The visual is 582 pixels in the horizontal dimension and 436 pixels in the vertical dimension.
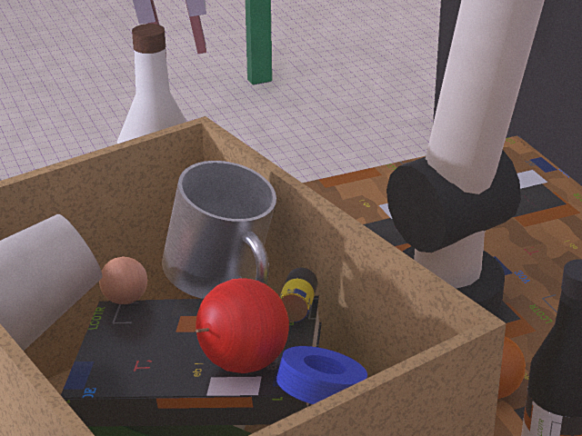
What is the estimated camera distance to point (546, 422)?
3.015ft

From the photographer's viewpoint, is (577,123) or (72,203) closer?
(72,203)

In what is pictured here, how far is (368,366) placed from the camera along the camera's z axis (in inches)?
38.96

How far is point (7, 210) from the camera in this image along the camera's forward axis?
3.334 feet

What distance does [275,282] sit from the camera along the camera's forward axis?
108.0 cm

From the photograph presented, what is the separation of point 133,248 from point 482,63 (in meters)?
0.37

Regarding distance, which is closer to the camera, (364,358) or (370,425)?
(370,425)

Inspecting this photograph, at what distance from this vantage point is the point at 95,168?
105.1 centimetres

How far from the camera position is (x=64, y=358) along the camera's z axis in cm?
112.5

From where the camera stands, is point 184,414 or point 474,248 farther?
point 474,248

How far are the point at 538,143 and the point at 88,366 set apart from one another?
1421mm

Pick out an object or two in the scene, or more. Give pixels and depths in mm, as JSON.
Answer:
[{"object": "battery", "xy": [298, 293], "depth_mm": 927}, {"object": "book", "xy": [172, 371], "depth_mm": 905}]

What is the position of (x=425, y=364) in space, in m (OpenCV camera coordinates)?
(0.091, 0.099, 0.799)

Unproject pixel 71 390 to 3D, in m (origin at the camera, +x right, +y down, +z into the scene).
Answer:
(-0.167, 0.131, 0.897)

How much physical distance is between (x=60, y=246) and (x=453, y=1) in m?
1.61

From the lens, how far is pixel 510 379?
107.0 centimetres

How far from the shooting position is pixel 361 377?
850mm

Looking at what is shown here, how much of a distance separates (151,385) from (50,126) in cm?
232.2
